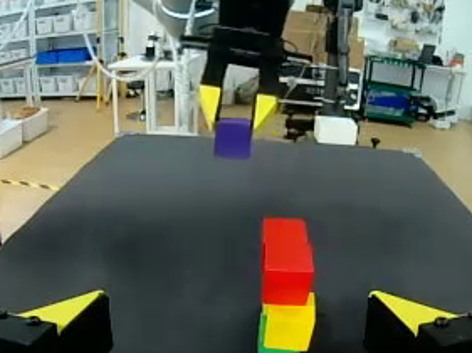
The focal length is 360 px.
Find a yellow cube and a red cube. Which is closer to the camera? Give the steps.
Yellow cube: pixel (291, 323), depth ~ 20.8 cm
Red cube: pixel (286, 247), depth ~ 22.9 cm
Depths: 20.8 < 22.9
Closer to the camera: yellow cube
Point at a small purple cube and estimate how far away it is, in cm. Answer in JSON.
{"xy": [230, 130], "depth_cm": 29.6}
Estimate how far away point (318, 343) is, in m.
0.289
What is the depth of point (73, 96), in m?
4.322
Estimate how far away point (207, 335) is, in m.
0.293
